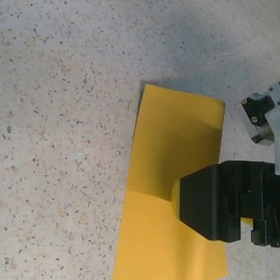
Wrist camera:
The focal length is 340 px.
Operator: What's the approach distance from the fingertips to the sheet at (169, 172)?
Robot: 21.2 centimetres
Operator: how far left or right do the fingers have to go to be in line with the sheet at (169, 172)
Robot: right 3.9 centimetres
